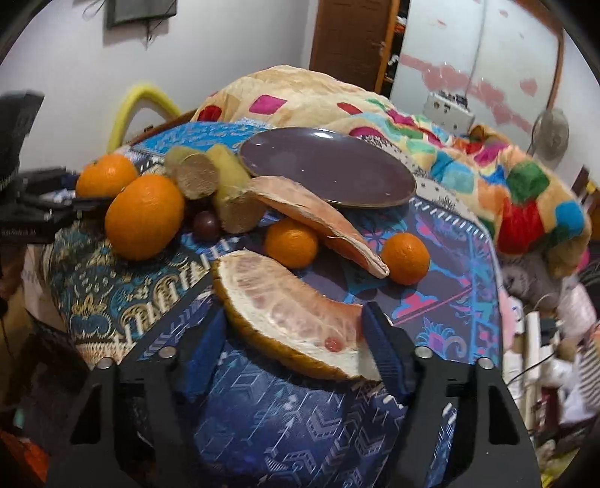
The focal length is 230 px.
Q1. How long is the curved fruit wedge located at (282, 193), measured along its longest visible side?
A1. Estimated 96 millimeters.

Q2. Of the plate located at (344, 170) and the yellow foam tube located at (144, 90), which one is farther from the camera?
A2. I think the yellow foam tube.

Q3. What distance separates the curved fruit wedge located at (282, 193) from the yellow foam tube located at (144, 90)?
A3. The distance is about 1317 millimeters.

